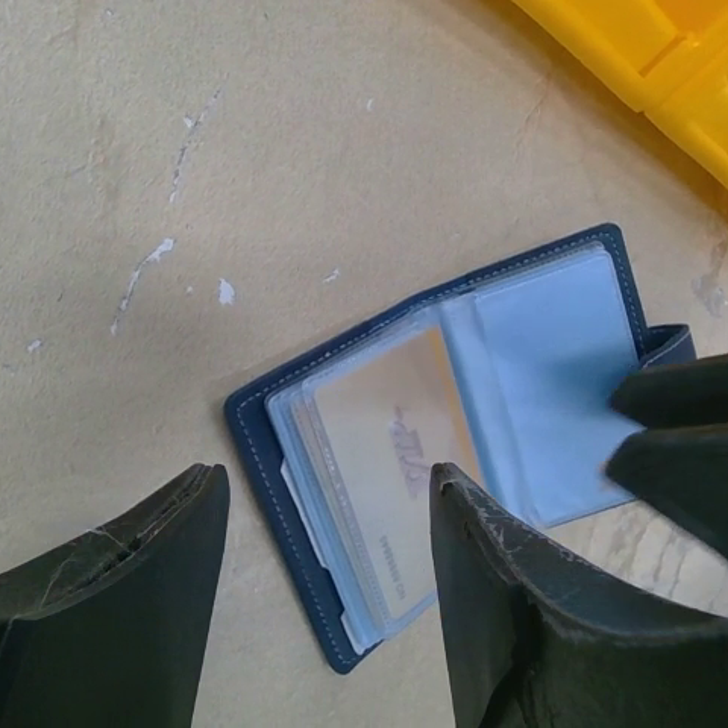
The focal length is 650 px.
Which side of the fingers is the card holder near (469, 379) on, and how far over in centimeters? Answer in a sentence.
To be in line with the card holder, the fingertips should slide 4.6 cm right.
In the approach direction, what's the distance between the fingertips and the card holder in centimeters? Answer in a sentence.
Depth-wise, along the approach, the card holder lies in front of the fingers by 7.0 cm.
